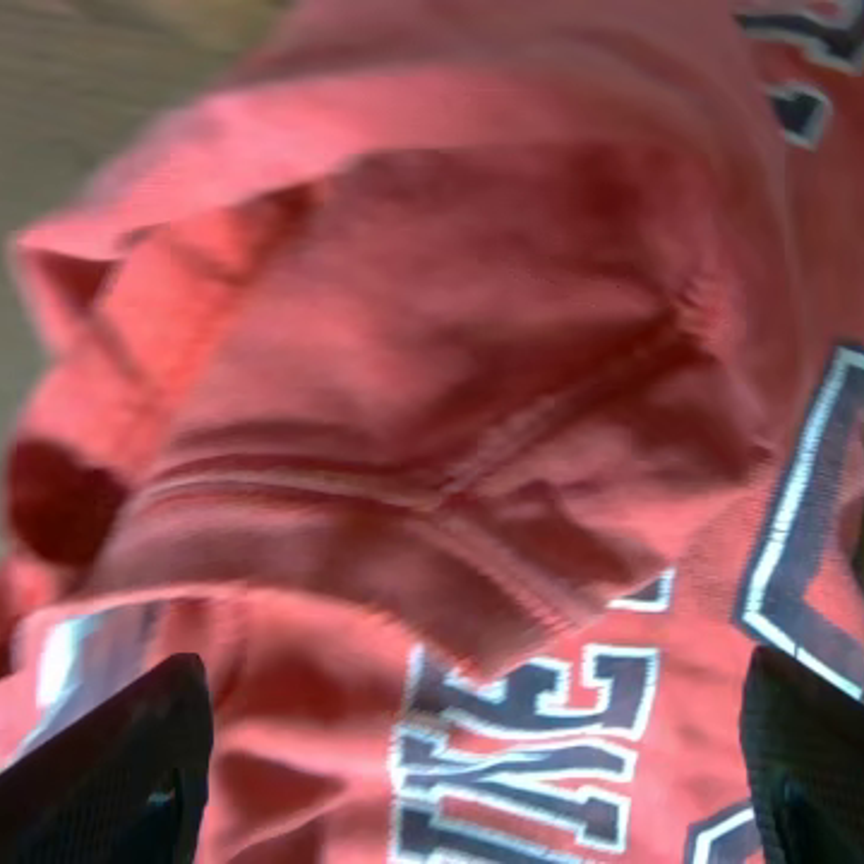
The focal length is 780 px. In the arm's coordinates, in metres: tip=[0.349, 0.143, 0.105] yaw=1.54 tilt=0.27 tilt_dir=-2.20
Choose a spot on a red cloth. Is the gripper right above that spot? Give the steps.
Red cloth: pixel (464, 298)
Spot straight below the gripper: (493, 651)
Offset right in the image ≈ -0.009 m
Offset up in the image ≈ 0.046 m
Image right, in the arm's axes = (cos(yaw), sin(yaw)) = (cos(1.54), sin(1.54)) = (0.031, 1.000)
Image up, in the arm's axes = (-sin(yaw), cos(yaw)) = (-1.000, 0.031)
Move = offset right * image right + offset up * image up = -0.009 * (0.031, 1.000) + 0.046 * (-1.000, 0.031) = (-0.046, -0.008) m
Target = tip + move = (0.349, 0.143) + (-0.046, -0.008) = (0.303, 0.135) m
Length of the move = sqrt((-0.046)^2 + (-0.008)^2) = 0.047 m
Lined up (within 0.02 m)? 0.047 >= 0.02, so no
